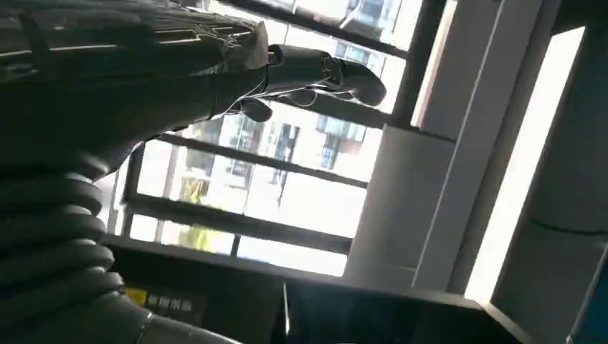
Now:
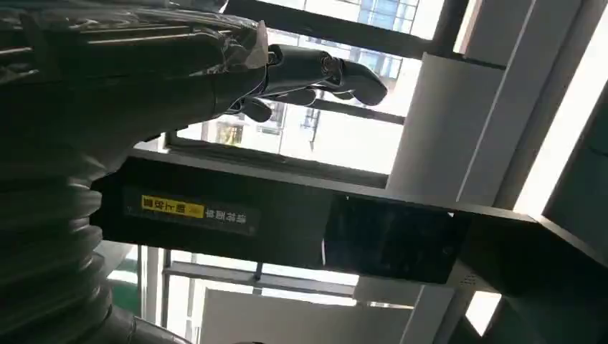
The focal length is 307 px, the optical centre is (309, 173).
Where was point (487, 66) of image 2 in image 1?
[440, 139]
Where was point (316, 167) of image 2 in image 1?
[281, 228]
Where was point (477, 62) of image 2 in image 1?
[431, 135]
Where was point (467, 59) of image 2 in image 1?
[423, 132]
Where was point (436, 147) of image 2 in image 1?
[397, 213]
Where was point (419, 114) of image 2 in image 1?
[380, 181]
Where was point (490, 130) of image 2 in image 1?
[446, 198]
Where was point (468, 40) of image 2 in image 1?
[423, 115]
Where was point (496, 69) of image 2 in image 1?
[448, 142]
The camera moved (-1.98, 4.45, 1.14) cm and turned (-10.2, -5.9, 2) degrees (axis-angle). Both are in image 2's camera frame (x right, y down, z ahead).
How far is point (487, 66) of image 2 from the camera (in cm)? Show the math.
Same point in image 1: (440, 139)
Lens distortion: small
With the camera's turn undone = (440, 139) rotated by (10.2, 5.9, -2) degrees = (483, 73)
Disparity in y = 73 - 66 = 7 px, too small to triangulate
Depth ~ 171.5 cm
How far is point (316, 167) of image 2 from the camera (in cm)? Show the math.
Same point in image 1: (281, 228)
Lens distortion: small
With the camera's turn undone = (281, 228) rotated by (10.2, 5.9, -2) degrees = (314, 173)
Disparity in y = 173 - 167 = 6 px, too small to triangulate
Depth ~ 206.1 cm
